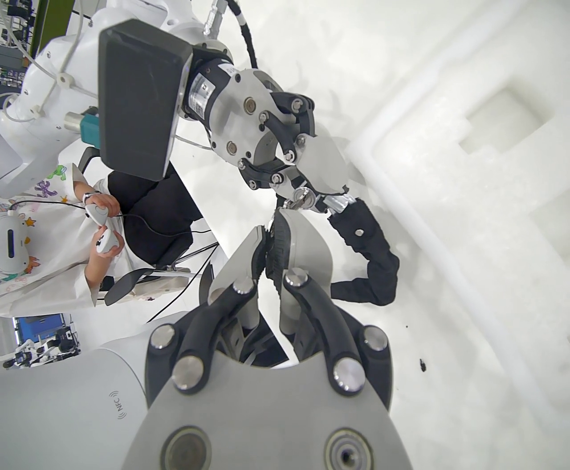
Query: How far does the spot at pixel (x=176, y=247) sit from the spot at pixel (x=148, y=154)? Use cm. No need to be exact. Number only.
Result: 71
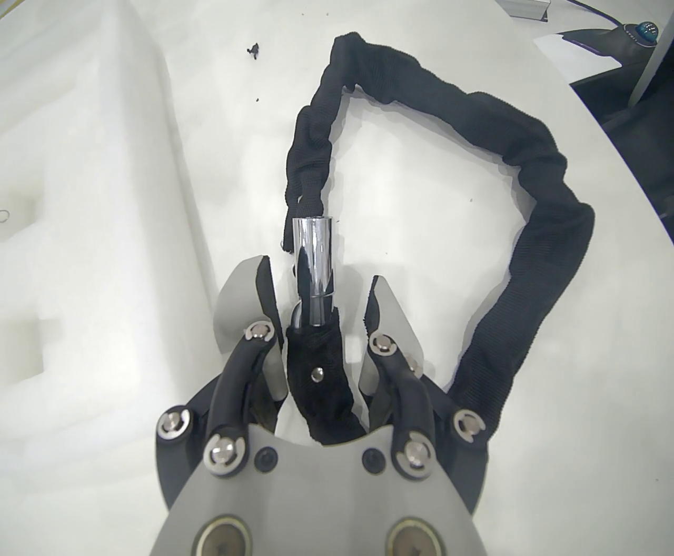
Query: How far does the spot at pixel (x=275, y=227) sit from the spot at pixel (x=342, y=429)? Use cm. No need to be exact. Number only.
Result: 12
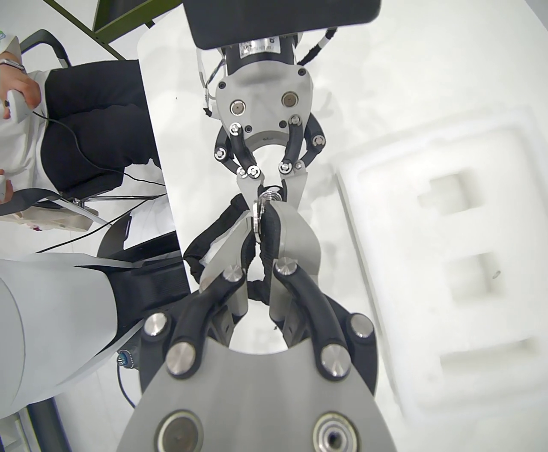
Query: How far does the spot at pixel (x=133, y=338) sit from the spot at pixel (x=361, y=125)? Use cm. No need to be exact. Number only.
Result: 85
